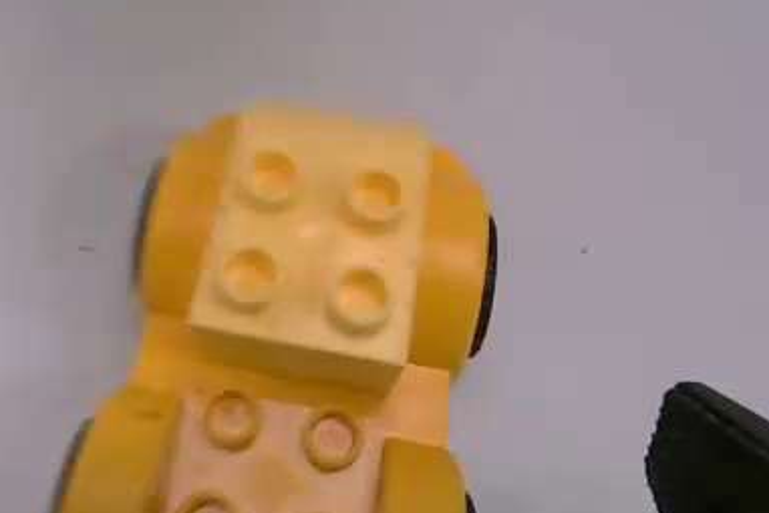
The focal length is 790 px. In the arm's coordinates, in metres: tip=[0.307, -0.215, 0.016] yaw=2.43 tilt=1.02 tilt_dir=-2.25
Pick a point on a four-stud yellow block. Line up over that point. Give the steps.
Four-stud yellow block: pixel (306, 232)
Spot straight below the gripper: (285, 469)
Error right in the image ≈ 0.005 m
Error up in the image ≈ 0.033 m
Image right, in the arm's axes = (cos(yaw), sin(yaw)) = (cos(2.43), sin(2.43)) = (-0.757, 0.653)
Image up, in the arm's axes = (-sin(yaw), cos(yaw)) = (-0.653, -0.757)
Move = error right · image right + error up · image up = 0.005 · (-0.757, 0.653) + 0.033 · (-0.653, -0.757) = (-0.025, -0.022) m
Goal = tip + move = (0.307, -0.215) + (-0.025, -0.022) = (0.282, -0.237) m
Length of the move = √((-0.025)² + (-0.022)²) = 0.033 m
Already lined up (within 0.02 m)? 0.033 ≥ 0.02, so no
